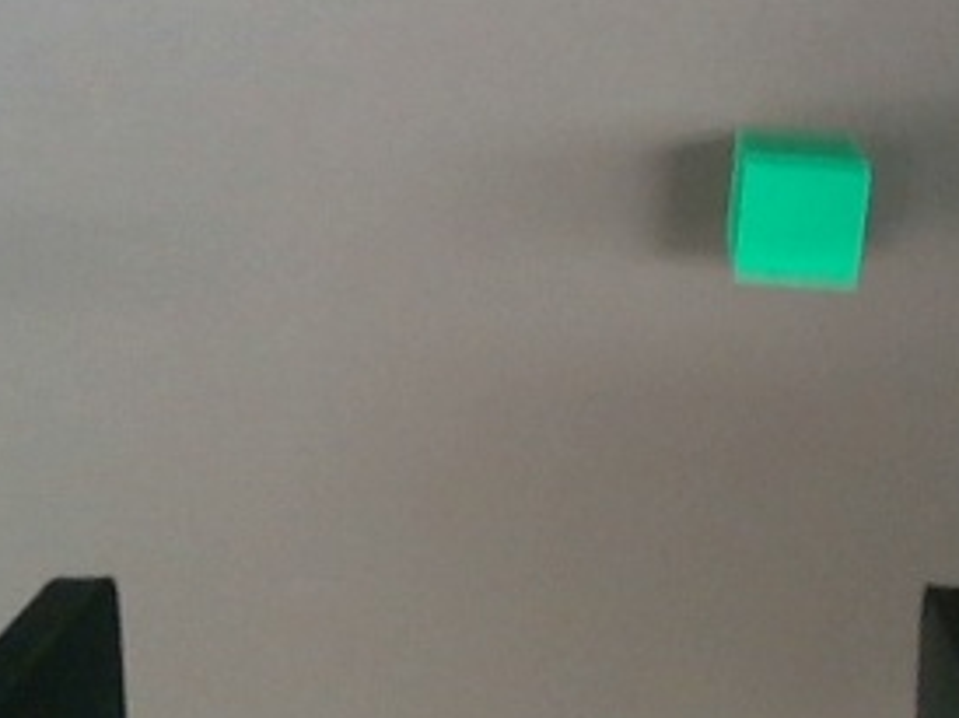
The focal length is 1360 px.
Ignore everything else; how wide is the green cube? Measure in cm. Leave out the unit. 3.6
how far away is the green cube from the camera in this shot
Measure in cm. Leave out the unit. 37.2
